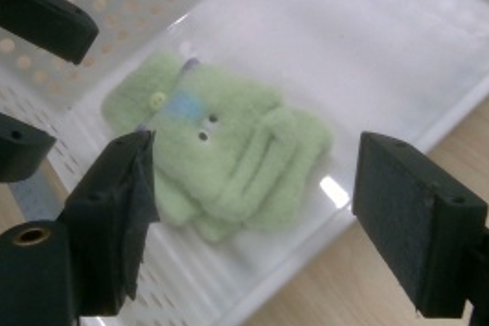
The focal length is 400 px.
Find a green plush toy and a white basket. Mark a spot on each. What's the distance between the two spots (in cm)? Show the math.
Green plush toy: at (241, 146), depth ≈ 20.0 cm
White basket: at (379, 10), depth ≈ 26.2 cm
Offset across the image ≈ 12.8 cm
Depth offset = 26.2 - 20.0 = 6.2 cm
Distance = √(offset across the image² + depth offset²) = √(12.8² + 6.2²) = 14.2 cm
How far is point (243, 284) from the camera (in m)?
0.212
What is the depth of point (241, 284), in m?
0.212
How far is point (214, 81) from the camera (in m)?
0.205
